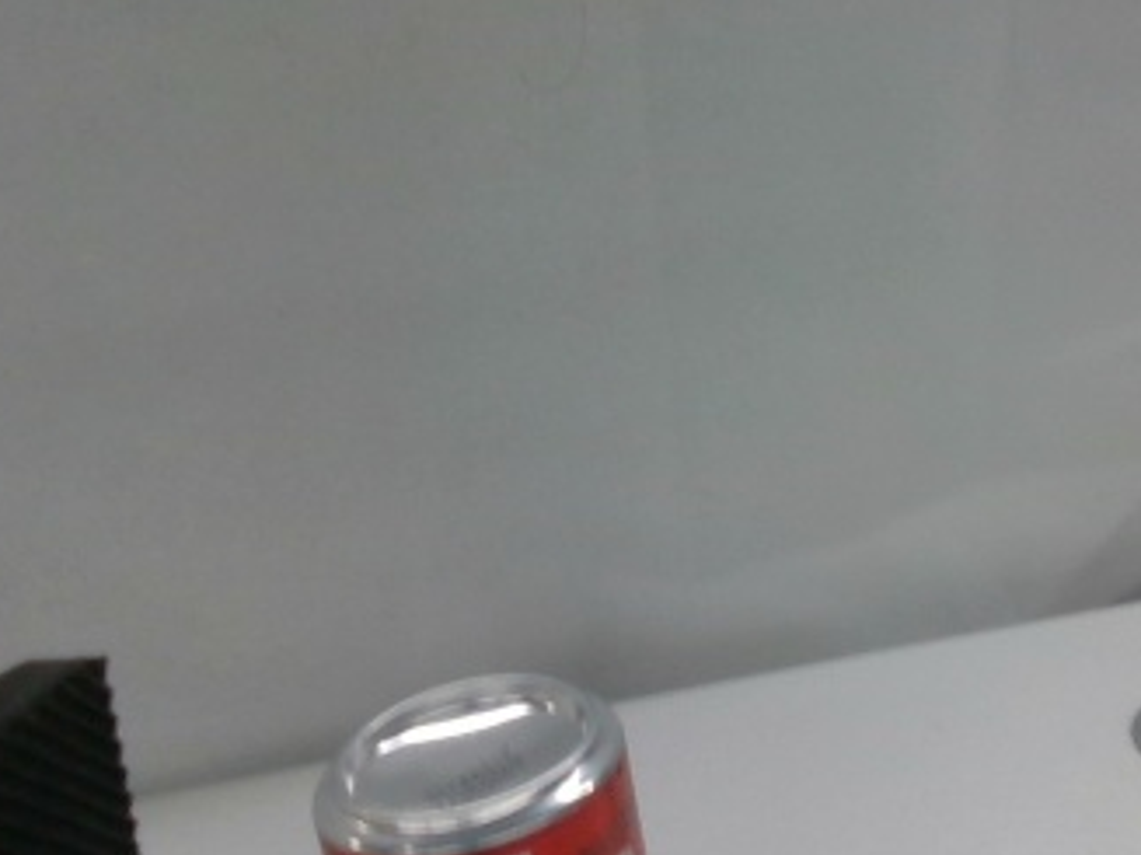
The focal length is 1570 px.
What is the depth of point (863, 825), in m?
0.508
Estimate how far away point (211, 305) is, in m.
0.571
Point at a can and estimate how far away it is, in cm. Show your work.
Pixel: (476, 793)
Edge pixels: (315, 820), (636, 820)
Apparent span = 636 - 315 = 321 px
Real span ≈ 5.6 cm
Distance = focal length · real span / apparent span = 1570 · 5.6 / 321 = 27.4 cm
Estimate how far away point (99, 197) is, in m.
0.554
